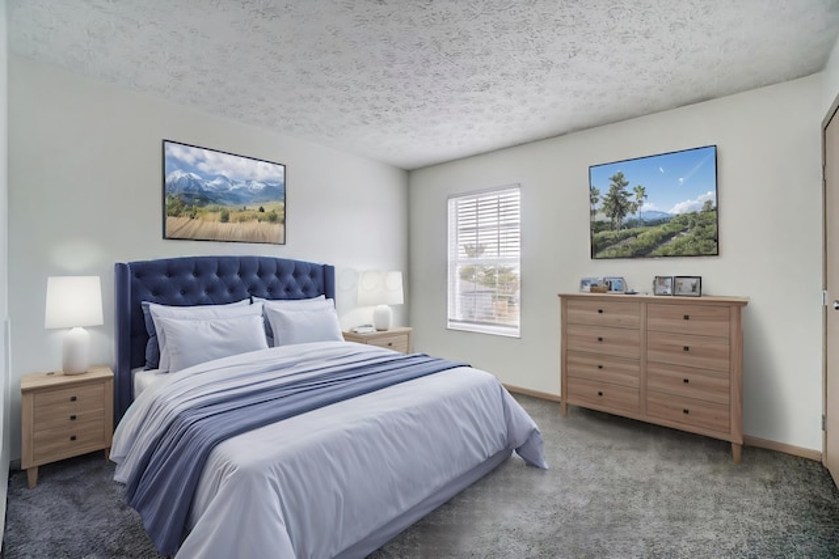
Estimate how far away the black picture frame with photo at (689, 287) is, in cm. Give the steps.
Edges: (673, 286), (702, 286)
Actual span ≈ 22.3 cm
Span in the image = 702 − 673 = 29 px
Focal length ≈ 410 px
Depth = focal length × actual span / span in the image = 410 × 22.3 / 29 = 315.3 cm
